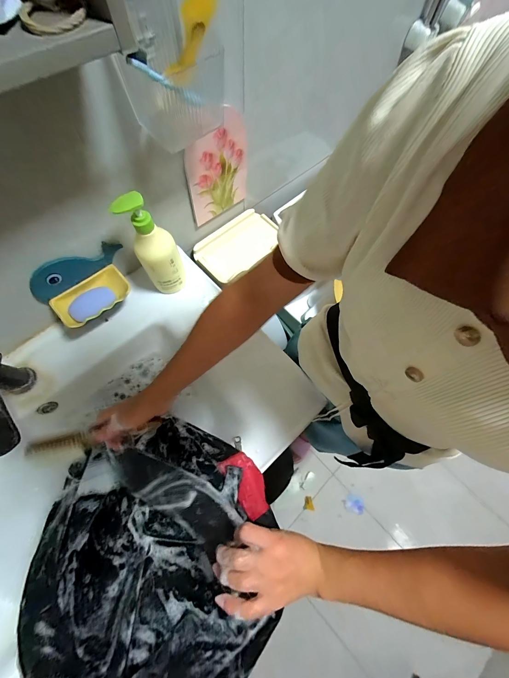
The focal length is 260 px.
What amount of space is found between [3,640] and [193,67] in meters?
0.81

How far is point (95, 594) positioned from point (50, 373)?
1.175 ft

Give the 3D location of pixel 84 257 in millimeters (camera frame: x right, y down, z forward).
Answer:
(-295, -141, 452)

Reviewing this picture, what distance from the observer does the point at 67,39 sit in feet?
0.65

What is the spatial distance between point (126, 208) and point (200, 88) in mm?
178

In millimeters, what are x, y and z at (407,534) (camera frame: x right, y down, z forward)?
(627, 798, 1066)

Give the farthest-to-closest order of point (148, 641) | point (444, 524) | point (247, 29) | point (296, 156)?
point (444, 524)
point (296, 156)
point (247, 29)
point (148, 641)

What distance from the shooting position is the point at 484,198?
0.509ft

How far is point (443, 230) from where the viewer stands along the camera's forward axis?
0.564 feet

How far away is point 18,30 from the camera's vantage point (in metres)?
0.19

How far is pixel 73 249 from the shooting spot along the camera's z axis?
43.4 centimetres

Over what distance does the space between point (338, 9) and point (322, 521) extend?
5.165 ft

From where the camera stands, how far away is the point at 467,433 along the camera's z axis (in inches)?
8.15

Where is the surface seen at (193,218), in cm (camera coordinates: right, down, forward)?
(-13.3, -26.5, 57.3)

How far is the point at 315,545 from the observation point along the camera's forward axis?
325 mm

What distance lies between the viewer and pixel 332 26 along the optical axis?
56.3cm

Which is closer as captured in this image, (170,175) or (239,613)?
(239,613)

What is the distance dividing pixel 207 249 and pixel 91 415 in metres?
0.46

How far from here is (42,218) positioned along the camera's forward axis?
1.197 feet

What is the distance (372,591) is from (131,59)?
581 millimetres

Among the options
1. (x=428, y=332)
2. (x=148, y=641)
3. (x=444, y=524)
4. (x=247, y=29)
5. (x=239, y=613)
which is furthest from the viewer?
(x=444, y=524)

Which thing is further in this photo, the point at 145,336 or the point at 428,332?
the point at 145,336

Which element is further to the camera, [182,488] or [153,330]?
[153,330]
